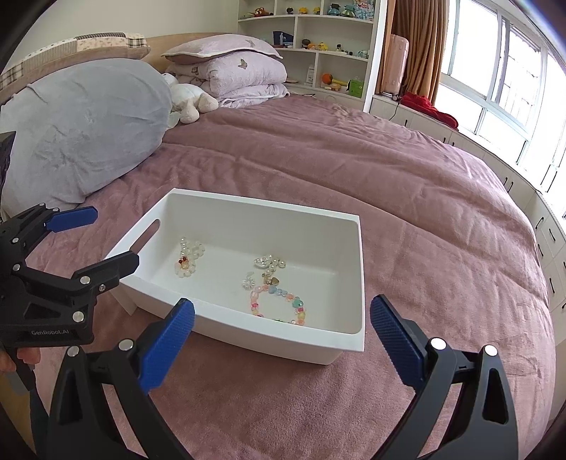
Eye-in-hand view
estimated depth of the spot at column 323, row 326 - 265 mm
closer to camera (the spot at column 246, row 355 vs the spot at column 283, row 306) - The spot at column 246, row 355
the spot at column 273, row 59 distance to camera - 993 mm
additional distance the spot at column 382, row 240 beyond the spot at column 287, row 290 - 64 mm
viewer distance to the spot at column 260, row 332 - 156 mm
